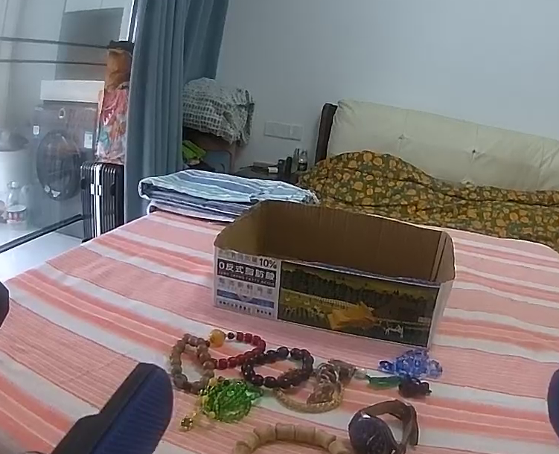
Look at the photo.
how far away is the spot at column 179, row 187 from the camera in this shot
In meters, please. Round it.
0.95 m
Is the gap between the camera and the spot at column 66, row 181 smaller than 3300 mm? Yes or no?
yes
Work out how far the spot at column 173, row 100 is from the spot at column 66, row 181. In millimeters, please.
909 mm
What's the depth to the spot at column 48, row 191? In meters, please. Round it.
2.73 m
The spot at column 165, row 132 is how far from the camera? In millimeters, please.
2219 mm
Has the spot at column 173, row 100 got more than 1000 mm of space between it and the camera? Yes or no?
yes
